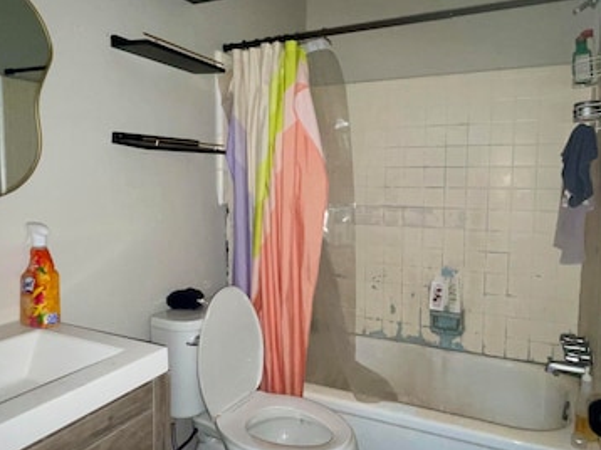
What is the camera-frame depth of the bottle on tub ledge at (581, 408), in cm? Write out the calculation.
Edge pixels: (582, 374), (588, 446)
Real size parallel to the image plane: about 28.1 cm
Size in the image = sqrt((588 - 582)^2 + (446 - 374)^2) = 72 px
Focal length: about 440 px
Distance from the camera = focal length * real size / size in the image = 440 * 28.1 / 72 = 171.7 cm
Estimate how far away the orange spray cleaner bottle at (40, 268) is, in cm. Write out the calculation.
Edge pixels: (40, 222), (40, 328)
Real size parallel to the image plane: about 28.2 cm
Size in the image = 328 - 222 = 106 px
Distance from the camera = focal length * real size / size in the image = 440 * 28.2 / 106 = 117.1 cm
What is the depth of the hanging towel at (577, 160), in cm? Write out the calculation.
Edge pixels: (579, 123), (579, 206)
Real size parallel to the image plane: about 33.1 cm
Size in the image = 206 - 123 = 83 px
Distance from the camera = focal length * real size / size in the image = 440 * 33.1 / 83 = 175.5 cm
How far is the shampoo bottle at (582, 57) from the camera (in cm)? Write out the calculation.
Edge pixels: (583, 30), (582, 85)
Real size parallel to the image plane: about 22.3 cm
Size in the image = sqrt((583 - 582)^2 + (85 - 30)^2) = 55 px
Distance from the camera = focal length * real size / size in the image = 440 * 22.3 / 55 = 178.4 cm
